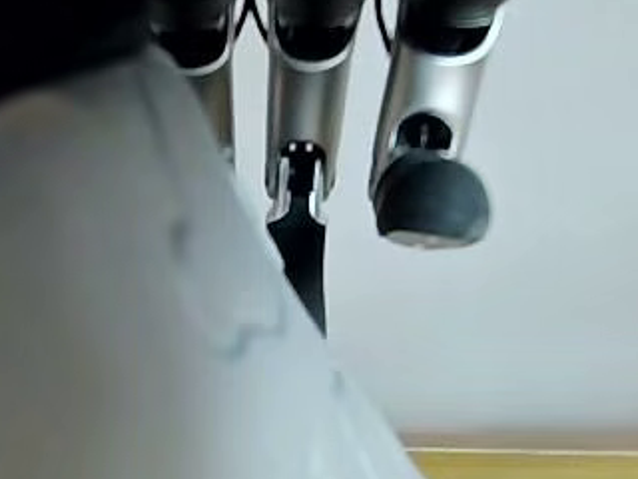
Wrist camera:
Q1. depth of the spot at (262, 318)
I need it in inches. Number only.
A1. 3.1

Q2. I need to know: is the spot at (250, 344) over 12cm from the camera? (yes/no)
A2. no

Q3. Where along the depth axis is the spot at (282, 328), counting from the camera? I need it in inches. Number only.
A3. 3.3

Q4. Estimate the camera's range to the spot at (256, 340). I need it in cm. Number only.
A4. 7.8

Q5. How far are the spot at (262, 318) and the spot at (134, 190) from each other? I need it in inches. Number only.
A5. 0.9

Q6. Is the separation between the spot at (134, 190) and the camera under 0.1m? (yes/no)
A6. yes

